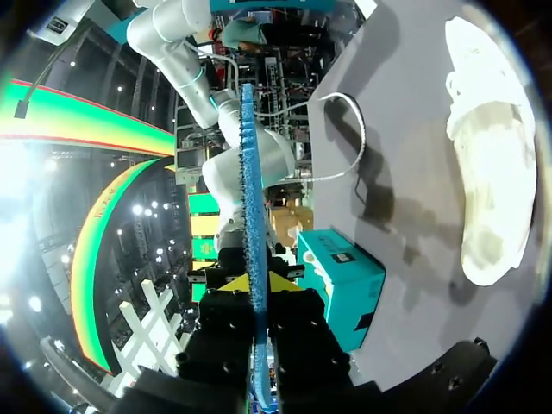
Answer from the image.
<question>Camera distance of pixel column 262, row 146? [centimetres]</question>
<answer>Close to 33.0 cm.</answer>
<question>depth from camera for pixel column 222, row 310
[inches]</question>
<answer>Estimated at 2.8 in.</answer>
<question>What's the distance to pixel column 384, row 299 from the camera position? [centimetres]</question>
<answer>Roughly 33.0 cm.</answer>
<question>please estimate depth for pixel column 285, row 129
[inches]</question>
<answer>Pixel column 285, row 129 sits about 87.5 in away.</answer>
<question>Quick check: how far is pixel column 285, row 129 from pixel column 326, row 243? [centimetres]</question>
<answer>Best guess: 201.2 cm.</answer>
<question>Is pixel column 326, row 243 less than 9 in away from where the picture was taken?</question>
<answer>no</answer>
